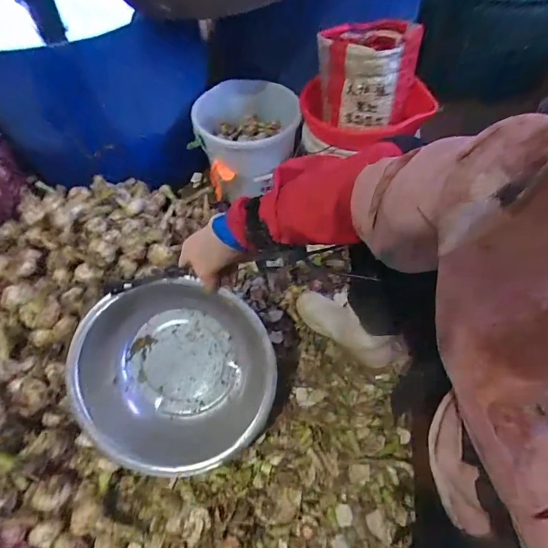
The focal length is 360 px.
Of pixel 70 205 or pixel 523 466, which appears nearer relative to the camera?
pixel 523 466

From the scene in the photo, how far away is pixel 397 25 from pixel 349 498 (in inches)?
37.88

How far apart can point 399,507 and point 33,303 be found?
71.5 centimetres

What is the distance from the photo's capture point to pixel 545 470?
215 millimetres

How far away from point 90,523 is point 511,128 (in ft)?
2.52

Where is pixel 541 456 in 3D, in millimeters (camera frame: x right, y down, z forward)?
(161, 110, 218)

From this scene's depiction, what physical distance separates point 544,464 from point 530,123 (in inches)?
8.39

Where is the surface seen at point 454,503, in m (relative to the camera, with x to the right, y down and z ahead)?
(0.186, 0.236, 0.373)

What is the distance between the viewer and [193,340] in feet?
2.15

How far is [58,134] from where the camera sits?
93.2 centimetres

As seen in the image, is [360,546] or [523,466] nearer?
[523,466]

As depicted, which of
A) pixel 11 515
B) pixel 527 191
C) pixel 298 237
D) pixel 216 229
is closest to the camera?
pixel 527 191

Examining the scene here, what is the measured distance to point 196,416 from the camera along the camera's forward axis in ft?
2.15

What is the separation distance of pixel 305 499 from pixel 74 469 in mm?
404

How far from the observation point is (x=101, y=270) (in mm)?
707

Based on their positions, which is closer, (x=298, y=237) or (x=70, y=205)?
(x=298, y=237)

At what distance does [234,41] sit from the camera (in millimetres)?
934

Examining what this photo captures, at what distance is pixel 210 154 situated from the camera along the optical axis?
88.5 cm

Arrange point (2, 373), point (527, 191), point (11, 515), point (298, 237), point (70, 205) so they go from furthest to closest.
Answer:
point (70, 205) → point (2, 373) → point (11, 515) → point (298, 237) → point (527, 191)

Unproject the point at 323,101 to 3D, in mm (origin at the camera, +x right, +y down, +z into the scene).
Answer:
(109, -378, 796)

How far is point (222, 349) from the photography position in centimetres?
66.1

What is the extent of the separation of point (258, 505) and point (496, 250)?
0.57 meters

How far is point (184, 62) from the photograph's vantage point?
1.03m
